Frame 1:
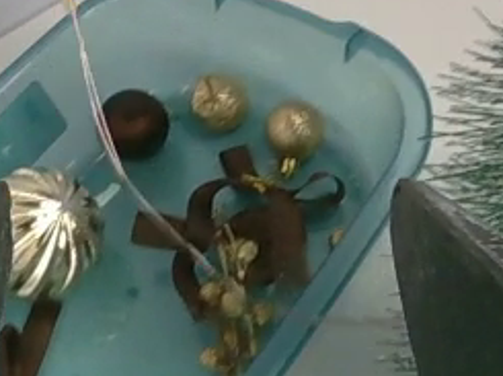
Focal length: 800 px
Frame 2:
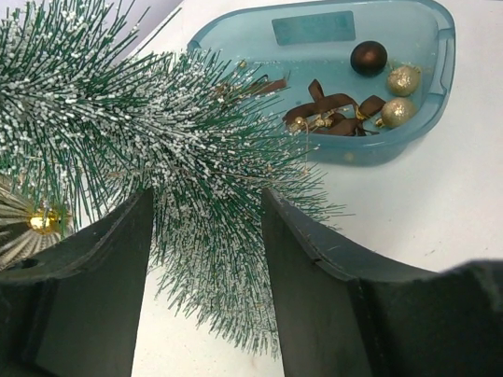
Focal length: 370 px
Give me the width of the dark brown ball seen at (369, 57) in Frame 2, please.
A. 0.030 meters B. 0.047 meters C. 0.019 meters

B.

